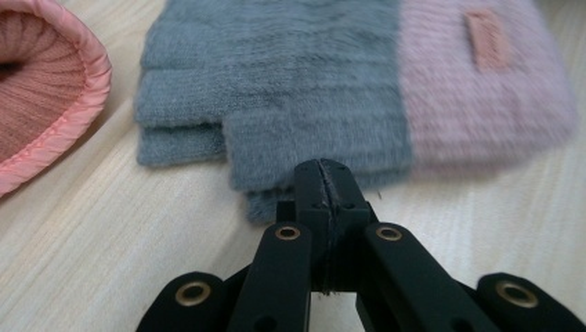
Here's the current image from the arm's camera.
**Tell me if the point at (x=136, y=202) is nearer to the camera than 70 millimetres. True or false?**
false

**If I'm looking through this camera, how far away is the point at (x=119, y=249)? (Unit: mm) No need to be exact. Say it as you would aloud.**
one hundred eight millimetres

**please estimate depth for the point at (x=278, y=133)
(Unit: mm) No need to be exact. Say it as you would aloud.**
one hundred six millimetres

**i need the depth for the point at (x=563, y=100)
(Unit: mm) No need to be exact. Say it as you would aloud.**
ninety-eight millimetres

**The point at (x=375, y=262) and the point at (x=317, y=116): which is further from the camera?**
the point at (x=317, y=116)

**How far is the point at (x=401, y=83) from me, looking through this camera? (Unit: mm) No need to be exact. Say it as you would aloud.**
one hundred six millimetres

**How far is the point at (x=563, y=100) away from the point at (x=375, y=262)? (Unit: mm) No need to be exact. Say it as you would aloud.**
ninety millimetres

